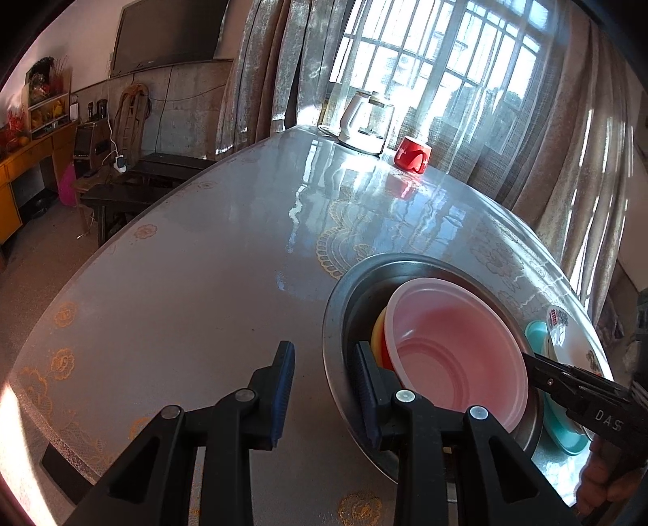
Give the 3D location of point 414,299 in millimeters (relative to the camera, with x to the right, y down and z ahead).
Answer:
(61, 11, 157)

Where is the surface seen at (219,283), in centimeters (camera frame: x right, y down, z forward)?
(-8.2, 0.1, 18.8)

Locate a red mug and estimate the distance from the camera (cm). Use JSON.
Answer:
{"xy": [413, 156], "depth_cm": 54.8}

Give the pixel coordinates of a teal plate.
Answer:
(567, 437)

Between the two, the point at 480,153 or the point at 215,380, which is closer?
the point at 215,380

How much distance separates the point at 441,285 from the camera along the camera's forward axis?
0.161 m

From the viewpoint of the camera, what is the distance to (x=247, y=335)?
0.163 metres

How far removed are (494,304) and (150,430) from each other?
23.4 cm

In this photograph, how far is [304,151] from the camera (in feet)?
1.592

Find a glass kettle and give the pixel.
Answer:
[364,126]

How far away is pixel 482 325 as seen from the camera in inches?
6.14

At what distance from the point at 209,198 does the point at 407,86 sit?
1.094m

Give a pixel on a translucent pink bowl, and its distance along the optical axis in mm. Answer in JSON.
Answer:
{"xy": [453, 356], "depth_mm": 168}

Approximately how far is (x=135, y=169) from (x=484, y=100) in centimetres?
183.4

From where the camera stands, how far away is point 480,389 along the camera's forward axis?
0.469 ft

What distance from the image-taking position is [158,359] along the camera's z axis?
0.131 m

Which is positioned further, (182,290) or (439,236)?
(439,236)

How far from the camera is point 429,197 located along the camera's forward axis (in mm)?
486

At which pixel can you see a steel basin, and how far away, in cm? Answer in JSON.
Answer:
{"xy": [405, 261], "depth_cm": 17.5}

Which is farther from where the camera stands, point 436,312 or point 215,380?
point 436,312

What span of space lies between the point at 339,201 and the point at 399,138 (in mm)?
923

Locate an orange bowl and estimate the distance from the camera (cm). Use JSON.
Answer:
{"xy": [378, 332], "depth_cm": 12.9}

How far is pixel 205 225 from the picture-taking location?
23.3cm
